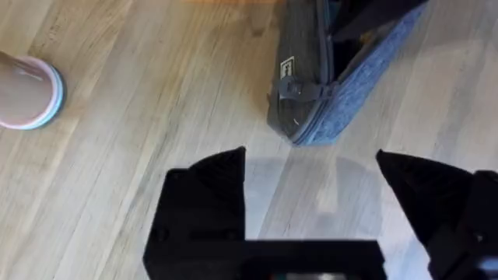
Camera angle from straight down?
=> 7°
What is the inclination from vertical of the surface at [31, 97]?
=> 3°
